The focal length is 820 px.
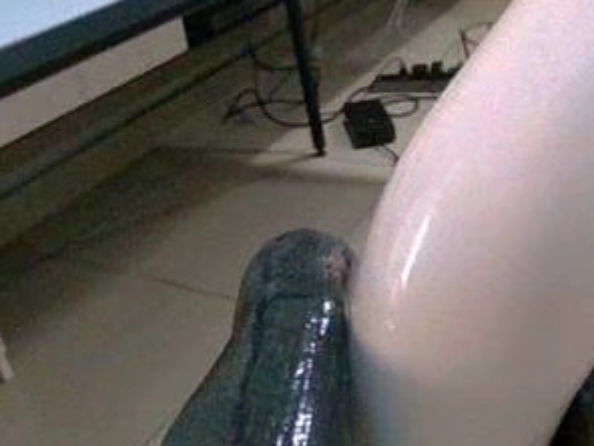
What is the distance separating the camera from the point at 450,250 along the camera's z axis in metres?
0.06

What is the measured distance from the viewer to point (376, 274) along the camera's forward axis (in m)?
0.07

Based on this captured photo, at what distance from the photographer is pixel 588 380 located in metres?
0.06

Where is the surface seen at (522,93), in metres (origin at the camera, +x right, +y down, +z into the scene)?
(0.017, -0.010, 0.059)

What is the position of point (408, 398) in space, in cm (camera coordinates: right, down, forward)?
(0.9, 1.4, 6.7)

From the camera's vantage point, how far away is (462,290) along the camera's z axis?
0.06 meters

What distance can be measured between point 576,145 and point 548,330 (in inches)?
0.56

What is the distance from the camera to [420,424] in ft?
0.22

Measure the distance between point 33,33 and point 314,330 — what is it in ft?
1.23

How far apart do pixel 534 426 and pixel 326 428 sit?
1.7 centimetres

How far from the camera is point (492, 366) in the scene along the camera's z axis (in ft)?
0.20

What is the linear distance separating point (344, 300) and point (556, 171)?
2.6 cm

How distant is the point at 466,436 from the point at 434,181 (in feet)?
0.07

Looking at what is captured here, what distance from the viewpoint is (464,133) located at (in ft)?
0.20

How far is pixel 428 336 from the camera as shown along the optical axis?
64 millimetres

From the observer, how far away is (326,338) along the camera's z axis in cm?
7.1

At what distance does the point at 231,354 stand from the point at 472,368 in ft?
0.07

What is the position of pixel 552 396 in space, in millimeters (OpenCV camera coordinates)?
(21, 14, 64)
